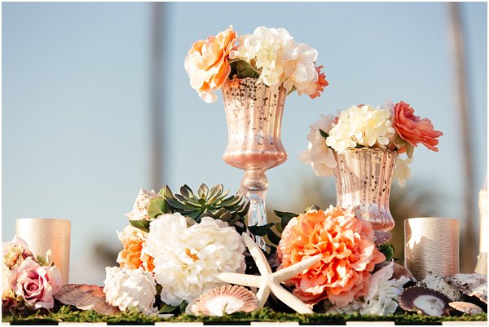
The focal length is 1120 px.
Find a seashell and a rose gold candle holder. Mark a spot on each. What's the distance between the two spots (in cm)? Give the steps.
Seashell: pixel (225, 301), depth ≈ 138.1 cm
Rose gold candle holder: pixel (48, 240), depth ≈ 164.8 cm
Difference across the image ≈ 27.0 cm
Depth difference = 164.8 - 138.1 = 26.7 cm
Distance = √(difference across the image² + depth difference²) = √(27.0² + 26.7²) = 38.0 cm
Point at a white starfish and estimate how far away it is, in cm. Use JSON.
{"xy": [270, 278], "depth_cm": 143.5}
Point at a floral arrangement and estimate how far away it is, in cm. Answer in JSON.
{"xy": [370, 135], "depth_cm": 163.4}
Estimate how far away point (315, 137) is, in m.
1.730
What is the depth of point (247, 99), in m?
1.654
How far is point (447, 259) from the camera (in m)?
1.589
